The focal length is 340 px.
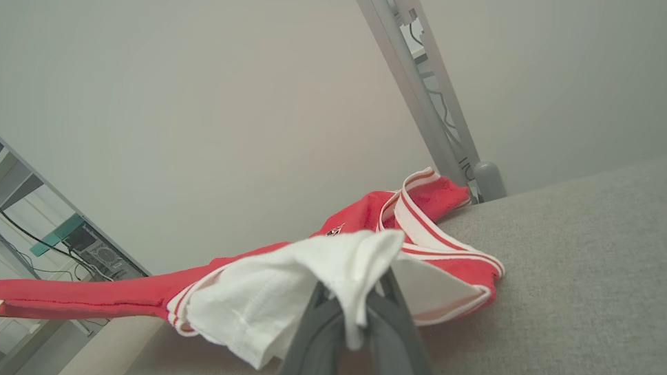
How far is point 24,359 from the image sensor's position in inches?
57.33

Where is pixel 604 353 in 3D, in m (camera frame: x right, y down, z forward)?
(0.122, 0.074, 0.136)

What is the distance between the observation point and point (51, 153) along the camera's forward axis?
2.843ft

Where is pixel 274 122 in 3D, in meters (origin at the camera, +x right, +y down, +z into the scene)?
(-0.109, -0.119, 0.659)

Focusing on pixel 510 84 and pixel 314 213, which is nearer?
pixel 510 84

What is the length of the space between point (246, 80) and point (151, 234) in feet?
1.713

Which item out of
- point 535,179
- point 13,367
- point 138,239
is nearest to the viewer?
point 535,179

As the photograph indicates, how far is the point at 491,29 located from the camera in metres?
0.480

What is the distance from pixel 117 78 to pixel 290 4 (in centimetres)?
39.0

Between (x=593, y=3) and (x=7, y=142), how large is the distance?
1.233 m

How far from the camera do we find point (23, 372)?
1423 mm

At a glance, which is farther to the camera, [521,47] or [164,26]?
[164,26]

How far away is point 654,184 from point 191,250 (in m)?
0.923

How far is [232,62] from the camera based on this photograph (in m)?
0.622

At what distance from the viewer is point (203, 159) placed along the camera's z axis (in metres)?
0.750

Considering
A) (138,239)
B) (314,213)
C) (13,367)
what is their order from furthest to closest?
(13,367)
(138,239)
(314,213)

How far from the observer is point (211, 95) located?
2.183ft

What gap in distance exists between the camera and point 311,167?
68.5 centimetres

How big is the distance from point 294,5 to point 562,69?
39.7 cm

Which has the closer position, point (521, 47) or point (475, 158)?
point (521, 47)

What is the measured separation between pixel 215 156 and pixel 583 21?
659mm

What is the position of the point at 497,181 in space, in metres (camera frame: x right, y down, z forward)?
(0.285, -0.011, 0.581)

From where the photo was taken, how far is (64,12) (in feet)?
2.157
